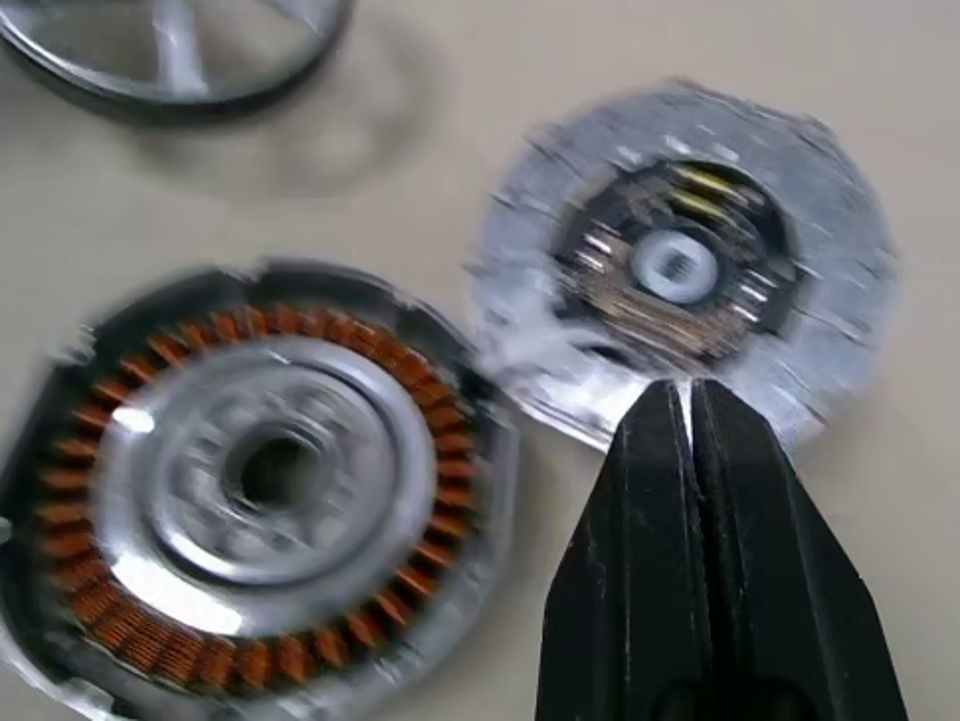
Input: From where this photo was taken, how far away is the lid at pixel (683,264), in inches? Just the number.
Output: 6.6
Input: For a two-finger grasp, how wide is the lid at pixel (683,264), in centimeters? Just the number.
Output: 8.9
